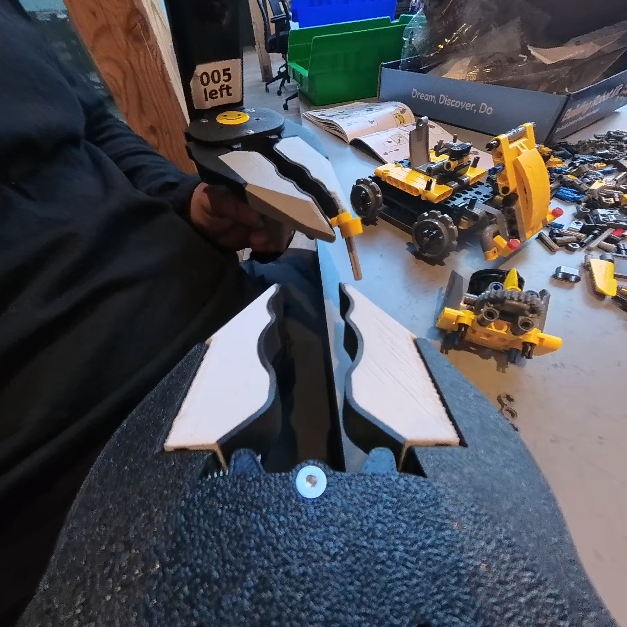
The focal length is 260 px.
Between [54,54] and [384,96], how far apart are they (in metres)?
0.496

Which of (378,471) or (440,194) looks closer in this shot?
(378,471)

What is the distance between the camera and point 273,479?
0.052m

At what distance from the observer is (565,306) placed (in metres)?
0.186

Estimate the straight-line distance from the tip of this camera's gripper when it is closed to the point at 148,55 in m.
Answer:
0.986

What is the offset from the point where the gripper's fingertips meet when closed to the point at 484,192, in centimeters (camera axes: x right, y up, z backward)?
(15.1, 9.2, -7.9)

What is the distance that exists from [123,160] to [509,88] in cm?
48.3

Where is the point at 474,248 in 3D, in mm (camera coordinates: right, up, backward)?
(143, 58, -233)

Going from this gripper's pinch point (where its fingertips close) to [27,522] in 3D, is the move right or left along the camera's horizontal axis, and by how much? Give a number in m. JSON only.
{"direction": "left", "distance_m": 0.127}

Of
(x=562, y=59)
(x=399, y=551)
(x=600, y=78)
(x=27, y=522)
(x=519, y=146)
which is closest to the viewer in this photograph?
(x=399, y=551)

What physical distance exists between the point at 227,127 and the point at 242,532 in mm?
236

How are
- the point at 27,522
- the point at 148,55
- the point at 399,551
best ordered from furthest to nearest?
1. the point at 148,55
2. the point at 27,522
3. the point at 399,551

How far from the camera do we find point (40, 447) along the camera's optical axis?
0.383 ft

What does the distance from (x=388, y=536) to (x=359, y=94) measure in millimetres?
726

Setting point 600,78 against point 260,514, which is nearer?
point 260,514

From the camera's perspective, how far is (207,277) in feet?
0.653

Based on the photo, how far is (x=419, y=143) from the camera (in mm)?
245

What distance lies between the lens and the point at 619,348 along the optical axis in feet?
0.534

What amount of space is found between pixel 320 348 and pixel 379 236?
0.134 metres

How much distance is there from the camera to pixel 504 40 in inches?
15.39

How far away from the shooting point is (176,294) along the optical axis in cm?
17.2

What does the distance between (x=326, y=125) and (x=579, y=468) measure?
525 millimetres

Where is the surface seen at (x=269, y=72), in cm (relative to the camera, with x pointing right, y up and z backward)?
(-61.3, 338.0, -369.6)

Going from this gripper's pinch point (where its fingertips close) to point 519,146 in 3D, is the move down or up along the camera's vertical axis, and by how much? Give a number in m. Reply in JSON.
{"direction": "up", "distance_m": 0.104}

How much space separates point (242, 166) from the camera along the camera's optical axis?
17.1 centimetres

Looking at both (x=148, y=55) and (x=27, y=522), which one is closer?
(x=27, y=522)

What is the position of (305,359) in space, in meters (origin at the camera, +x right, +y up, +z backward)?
(-0.006, -0.032, -0.181)
